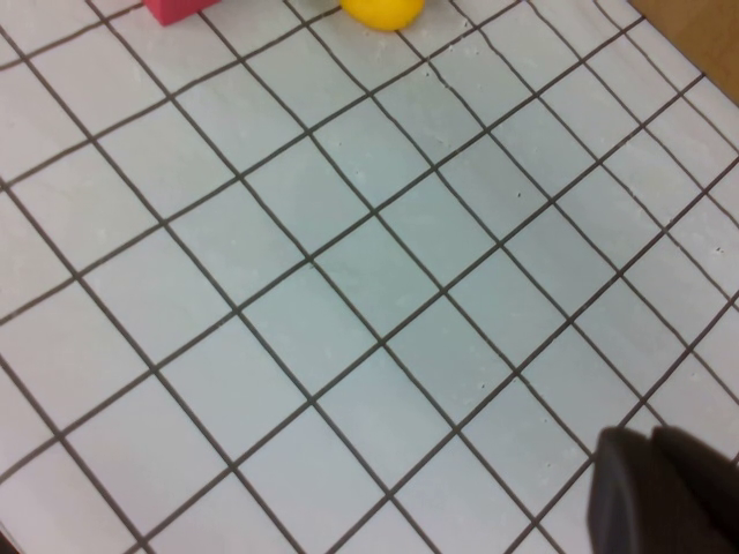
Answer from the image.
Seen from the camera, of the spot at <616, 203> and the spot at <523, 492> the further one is the spot at <616, 203>.
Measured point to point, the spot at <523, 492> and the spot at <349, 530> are 3 inches apart.
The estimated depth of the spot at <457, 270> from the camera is 13 inches.
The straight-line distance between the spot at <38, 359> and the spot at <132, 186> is 3 inches.
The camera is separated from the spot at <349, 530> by 11 inches.
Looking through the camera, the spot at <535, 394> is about 12 inches away.
